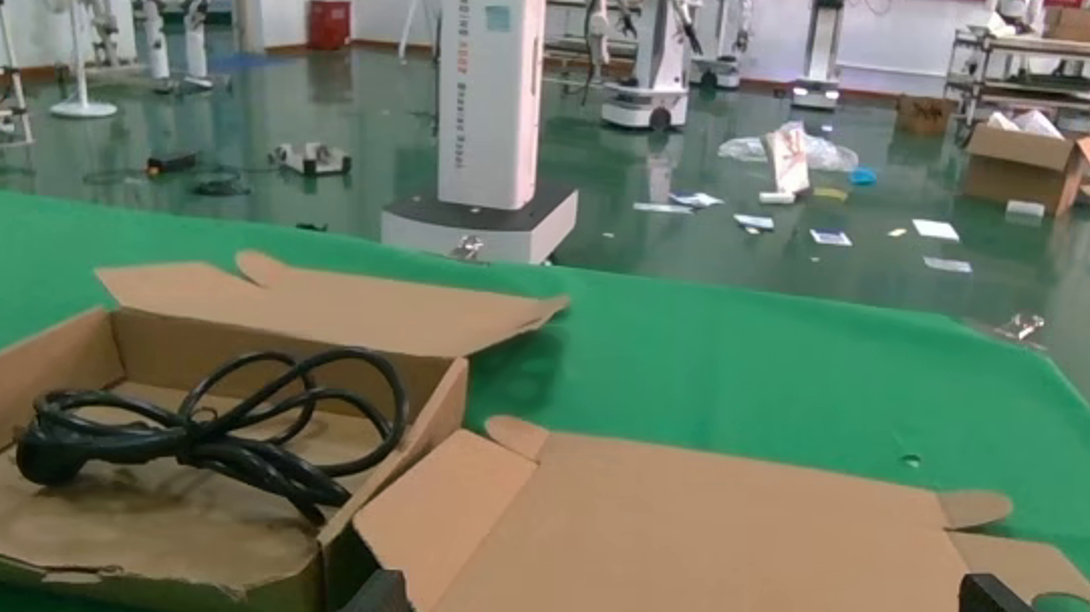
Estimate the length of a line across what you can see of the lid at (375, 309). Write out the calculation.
True size ≈ 31.2 cm
Edge pixels: (97, 269), (528, 331)
Apparent size = √((528 − 97)² + (331 − 269)²) = 435 px
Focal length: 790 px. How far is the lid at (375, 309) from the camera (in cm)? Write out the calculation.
Distance = focal length × true size ÷ apparent size = 790 × 31.2 ÷ 435 = 56.7 cm
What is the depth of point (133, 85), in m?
5.410
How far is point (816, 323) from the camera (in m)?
0.721
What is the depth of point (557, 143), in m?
5.019
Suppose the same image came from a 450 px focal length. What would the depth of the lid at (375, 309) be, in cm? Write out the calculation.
Distance = focal length × true size ÷ apparent size = 450 × 31.2 ÷ 435 = 32.3 cm
